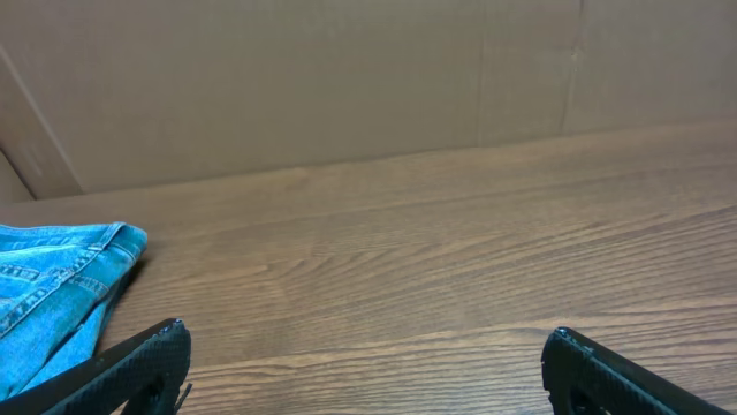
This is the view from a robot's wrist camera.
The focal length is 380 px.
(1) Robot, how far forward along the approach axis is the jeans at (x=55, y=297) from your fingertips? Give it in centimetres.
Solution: 17.2 cm more.
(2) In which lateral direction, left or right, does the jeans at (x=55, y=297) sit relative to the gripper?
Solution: It's left for the jeans at (x=55, y=297).
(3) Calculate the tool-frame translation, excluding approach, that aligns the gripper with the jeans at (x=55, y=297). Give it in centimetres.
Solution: Move 26.0 cm left and 13.0 cm down.
